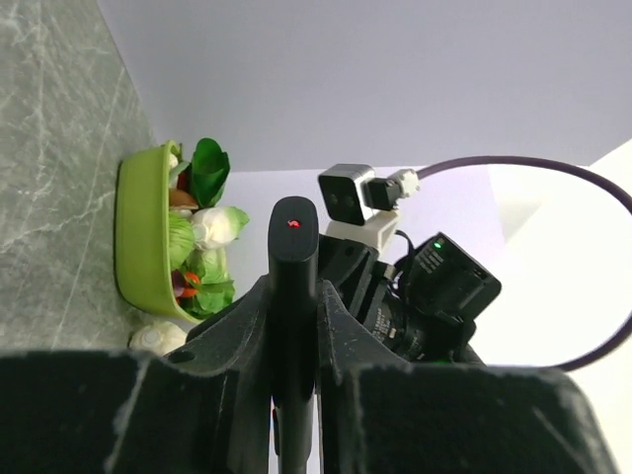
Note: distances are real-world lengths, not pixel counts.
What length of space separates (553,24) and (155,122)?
2.605 ft

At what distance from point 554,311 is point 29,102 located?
1.161 meters

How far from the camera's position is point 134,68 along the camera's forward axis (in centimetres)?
69.4

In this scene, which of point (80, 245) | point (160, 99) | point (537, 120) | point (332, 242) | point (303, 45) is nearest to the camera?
point (332, 242)

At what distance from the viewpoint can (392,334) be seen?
0.297 metres

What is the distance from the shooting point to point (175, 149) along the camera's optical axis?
0.639 metres

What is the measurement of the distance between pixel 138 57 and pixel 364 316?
65.3cm

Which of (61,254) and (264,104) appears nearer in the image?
(61,254)

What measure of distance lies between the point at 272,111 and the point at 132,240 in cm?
43.5

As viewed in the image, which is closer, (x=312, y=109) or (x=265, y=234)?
(x=312, y=109)

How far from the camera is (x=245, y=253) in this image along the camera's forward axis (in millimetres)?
932

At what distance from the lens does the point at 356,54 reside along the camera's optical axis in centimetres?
71.6

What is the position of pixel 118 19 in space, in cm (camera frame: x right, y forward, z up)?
(-31.0, 60.2, 34.7)

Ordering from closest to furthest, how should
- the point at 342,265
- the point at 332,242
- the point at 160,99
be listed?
1. the point at 342,265
2. the point at 332,242
3. the point at 160,99

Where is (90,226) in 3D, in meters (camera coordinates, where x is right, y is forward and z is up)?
(-0.276, 0.472, 0.016)

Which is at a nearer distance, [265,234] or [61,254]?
[61,254]

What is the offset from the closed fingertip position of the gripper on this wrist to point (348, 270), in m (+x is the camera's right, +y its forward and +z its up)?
(0.027, 0.097, -0.002)

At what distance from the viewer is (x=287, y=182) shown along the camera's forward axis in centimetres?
101.9

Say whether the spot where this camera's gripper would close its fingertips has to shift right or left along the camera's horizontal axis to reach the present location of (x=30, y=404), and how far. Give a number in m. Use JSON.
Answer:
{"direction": "left", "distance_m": 0.018}

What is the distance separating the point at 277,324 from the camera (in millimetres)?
96

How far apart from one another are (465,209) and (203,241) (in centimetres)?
73.6

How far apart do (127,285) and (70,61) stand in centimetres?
29.0

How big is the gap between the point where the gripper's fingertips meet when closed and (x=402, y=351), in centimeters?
19.2

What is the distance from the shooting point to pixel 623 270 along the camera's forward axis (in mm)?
1068

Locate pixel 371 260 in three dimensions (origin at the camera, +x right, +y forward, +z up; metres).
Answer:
(0.038, 0.255, -0.014)

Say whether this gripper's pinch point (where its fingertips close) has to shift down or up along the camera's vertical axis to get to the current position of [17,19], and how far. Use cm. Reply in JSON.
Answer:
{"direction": "up", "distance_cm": 21.9}

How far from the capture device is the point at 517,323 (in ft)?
3.222
